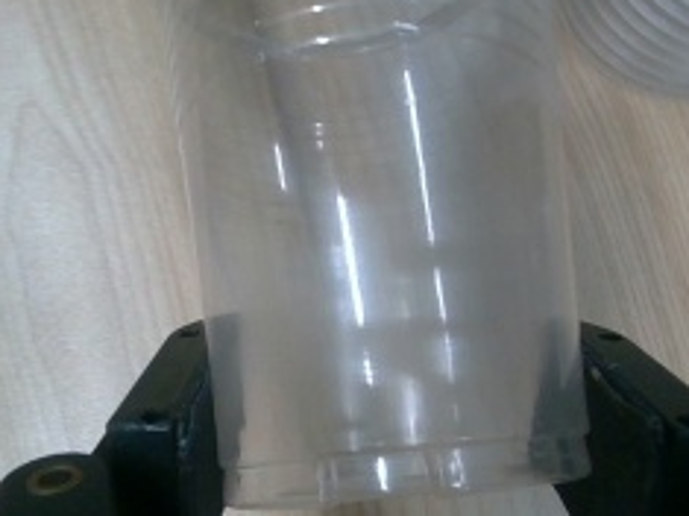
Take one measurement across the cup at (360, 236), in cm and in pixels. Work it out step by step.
Real span ~ 4.7 cm
Edges: (201, 249), (563, 221)
Span in the image = sqrt((563 - 201)**2 + (249 - 221)**2) = 363 px
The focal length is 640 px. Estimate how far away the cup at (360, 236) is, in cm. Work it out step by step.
Depth = focal length * real span / span in the image = 640 * 4.7 / 363 = 8.3 cm
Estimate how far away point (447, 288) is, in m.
0.077
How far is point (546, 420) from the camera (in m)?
0.080
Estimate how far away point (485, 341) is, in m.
0.078
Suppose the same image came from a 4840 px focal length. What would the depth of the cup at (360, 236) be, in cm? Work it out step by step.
Depth = focal length * real span / span in the image = 4840 * 4.7 / 363 = 62.7 cm
